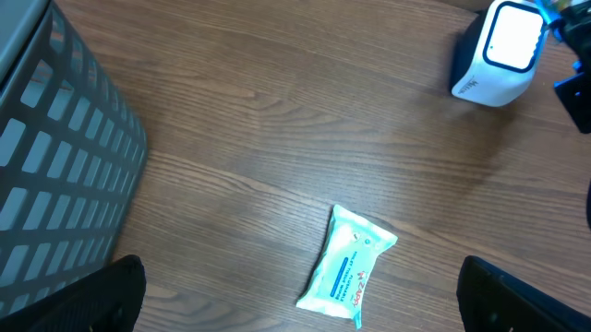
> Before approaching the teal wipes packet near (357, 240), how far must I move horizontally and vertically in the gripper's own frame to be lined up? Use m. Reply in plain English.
Move 0.075 m to the right and 0.173 m down.
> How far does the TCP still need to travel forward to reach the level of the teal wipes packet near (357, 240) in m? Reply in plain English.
0.224 m from the fingertips.
